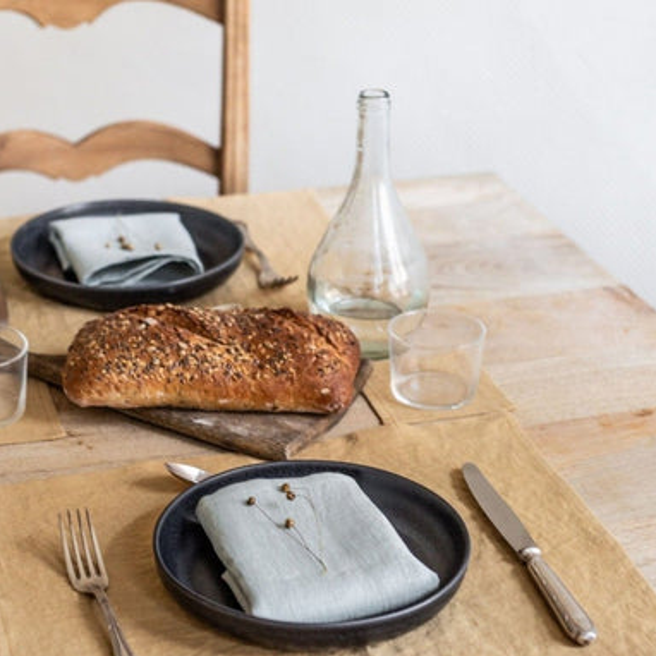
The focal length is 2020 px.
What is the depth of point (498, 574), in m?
1.528
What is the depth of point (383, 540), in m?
1.500
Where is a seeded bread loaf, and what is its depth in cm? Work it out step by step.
Position in the image: (213, 361)
Endpoints: (66, 358), (358, 361)
Size in the image = √((358 − 66)² + (361 − 358)²) = 292 px
Real size ≈ 25.0 cm
Distance = focal length × real size / size in the image = 2020 × 25.0 / 292 = 172.9 cm
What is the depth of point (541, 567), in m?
1.519
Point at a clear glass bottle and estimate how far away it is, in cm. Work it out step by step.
Position in the image: (370, 244)
Endpoints: (366, 354), (376, 90)
Size in the image = √((376 − 366)² + (354 − 90)²) = 264 px
Real size ≈ 24.5 cm
Distance = focal length × real size / size in the image = 2020 × 24.5 / 264 = 187.5 cm
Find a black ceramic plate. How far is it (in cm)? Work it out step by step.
Position in the image: (390, 498)
Endpoints: (157, 567), (469, 546)
Size in the image = √((469 − 157)² + (567 − 546)²) = 313 px
Real size ≈ 23.7 cm
Distance = focal length × real size / size in the image = 2020 × 23.7 / 313 = 153.0 cm
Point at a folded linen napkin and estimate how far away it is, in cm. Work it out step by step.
Position in the image: (311, 550)
Endpoints: (196, 512), (435, 588)
Size in the image = √((435 − 196)² + (588 − 512)²) = 251 px
Real size ≈ 18.5 cm
Distance = focal length × real size / size in the image = 2020 × 18.5 / 251 = 148.9 cm
